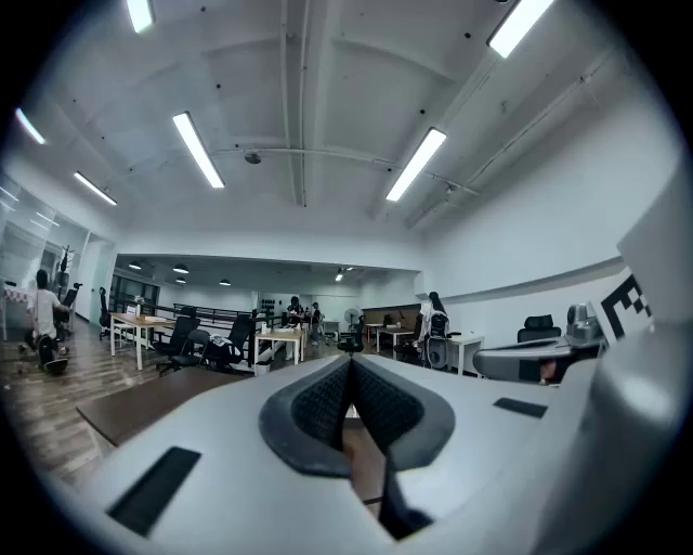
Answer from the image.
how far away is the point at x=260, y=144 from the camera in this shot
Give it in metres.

1.88

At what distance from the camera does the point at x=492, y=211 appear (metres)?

1.88

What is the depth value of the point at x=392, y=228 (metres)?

3.45

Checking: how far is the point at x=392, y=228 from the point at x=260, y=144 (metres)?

2.93

